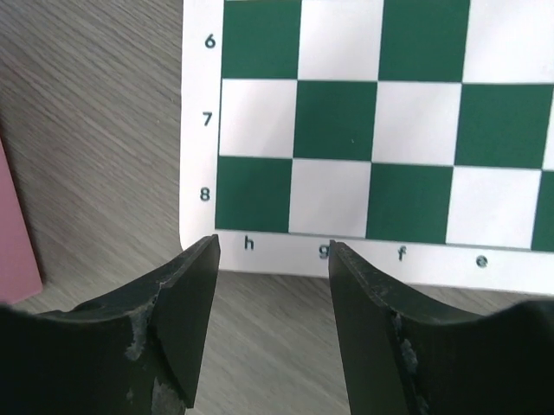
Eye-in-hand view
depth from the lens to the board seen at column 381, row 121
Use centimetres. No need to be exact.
16 centimetres.
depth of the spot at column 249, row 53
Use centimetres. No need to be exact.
16 centimetres.
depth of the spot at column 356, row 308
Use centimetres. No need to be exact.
10 centimetres.
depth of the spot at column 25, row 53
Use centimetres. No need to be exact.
18 centimetres.
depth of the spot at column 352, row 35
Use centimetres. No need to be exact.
15 centimetres.
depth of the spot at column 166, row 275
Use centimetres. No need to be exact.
10 centimetres.
